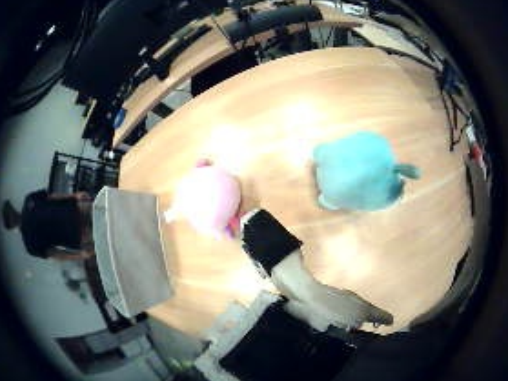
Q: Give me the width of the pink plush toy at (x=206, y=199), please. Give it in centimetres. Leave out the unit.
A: 10.8
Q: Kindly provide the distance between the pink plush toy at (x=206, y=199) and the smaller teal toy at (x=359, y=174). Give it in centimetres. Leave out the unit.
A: 20.9
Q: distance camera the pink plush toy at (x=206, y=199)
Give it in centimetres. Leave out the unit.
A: 20.8
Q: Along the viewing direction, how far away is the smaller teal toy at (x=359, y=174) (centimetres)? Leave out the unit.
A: 12.4
